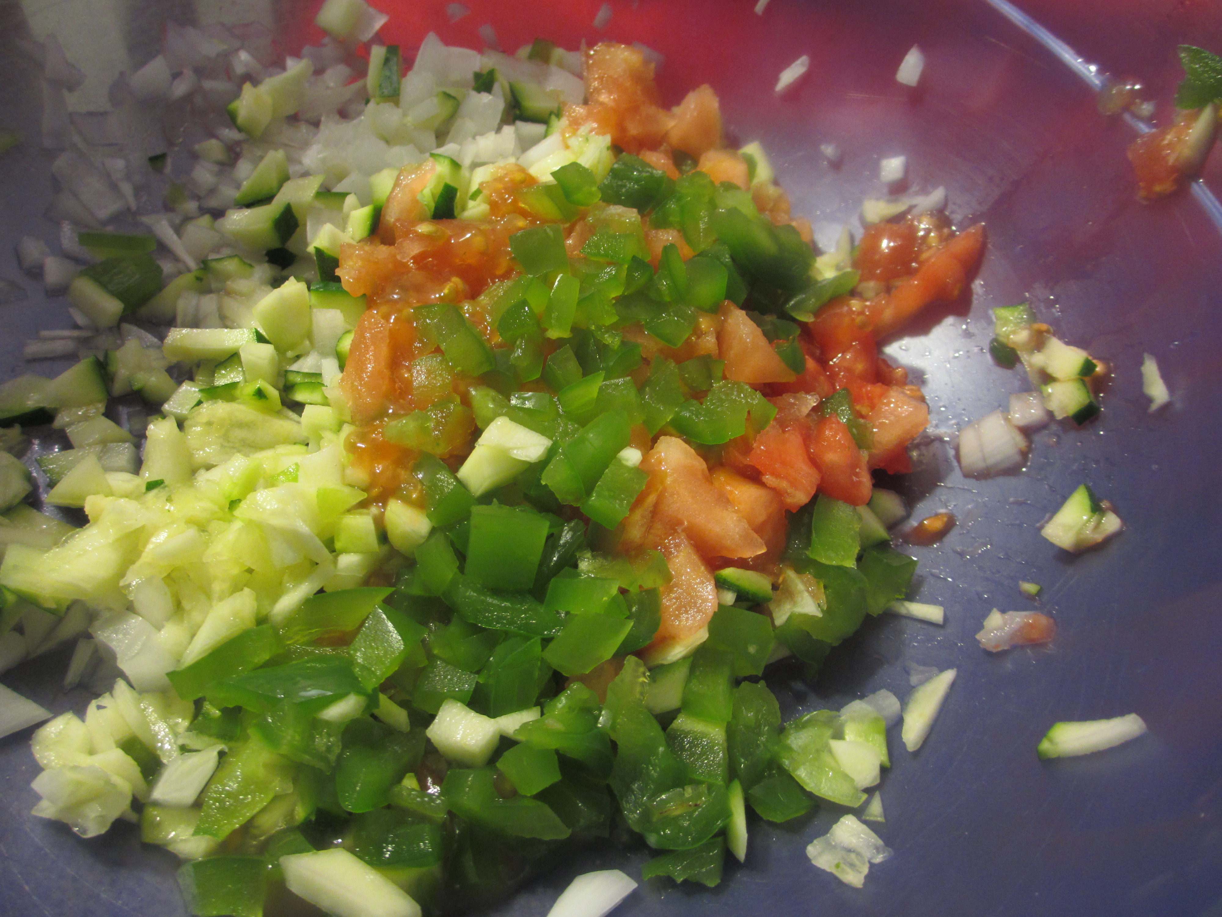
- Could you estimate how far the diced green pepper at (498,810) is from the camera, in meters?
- Its depth is about 0.127m.
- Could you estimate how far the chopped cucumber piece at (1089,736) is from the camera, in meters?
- Its depth is about 0.137m.
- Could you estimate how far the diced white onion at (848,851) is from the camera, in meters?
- Its depth is about 0.137m.
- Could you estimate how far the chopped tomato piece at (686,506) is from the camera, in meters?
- Its depth is about 0.136m.
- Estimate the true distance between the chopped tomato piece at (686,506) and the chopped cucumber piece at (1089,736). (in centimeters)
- roughly 6.9cm
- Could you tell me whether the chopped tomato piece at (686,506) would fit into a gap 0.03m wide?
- Yes
